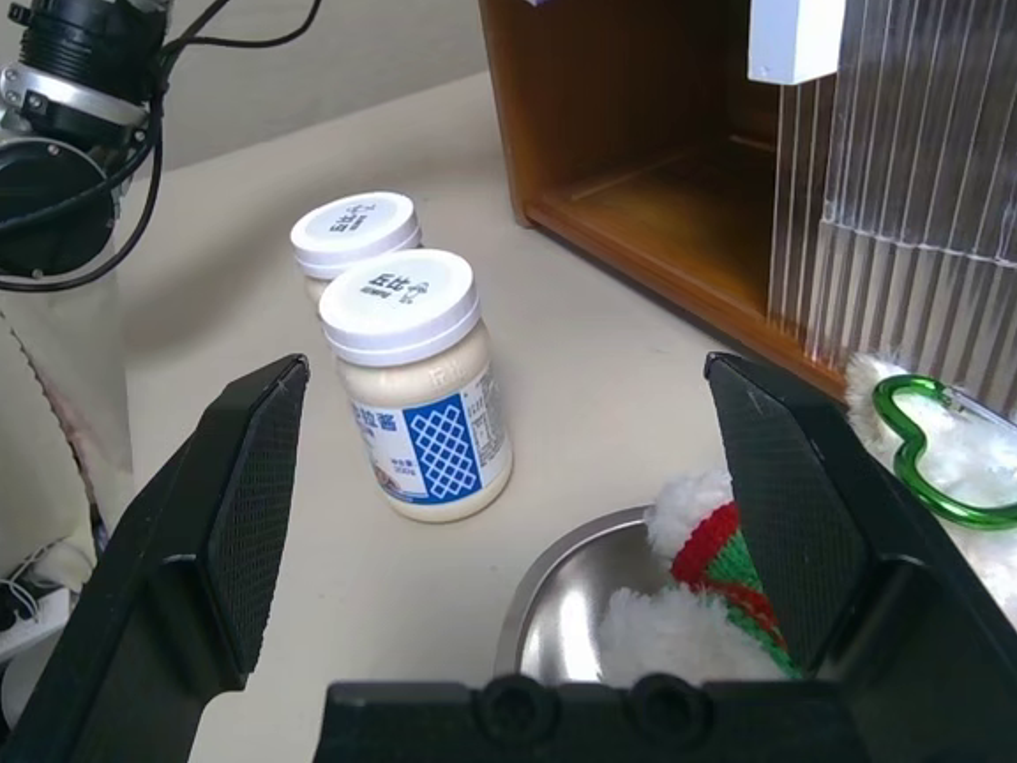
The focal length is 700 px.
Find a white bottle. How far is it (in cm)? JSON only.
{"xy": [401, 317], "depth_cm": 23.7}
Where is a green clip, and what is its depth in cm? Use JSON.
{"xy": [908, 384], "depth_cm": 15.8}
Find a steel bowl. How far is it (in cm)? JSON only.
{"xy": [548, 643], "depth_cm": 19.9}
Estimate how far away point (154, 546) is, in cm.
6.9
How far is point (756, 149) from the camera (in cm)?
45.3
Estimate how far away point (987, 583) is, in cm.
13.3
